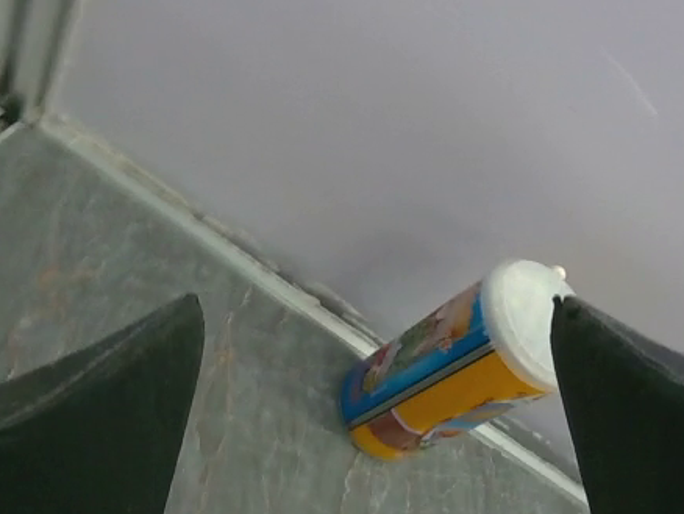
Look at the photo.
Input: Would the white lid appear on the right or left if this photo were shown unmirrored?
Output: Right
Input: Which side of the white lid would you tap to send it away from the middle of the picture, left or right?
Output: Left
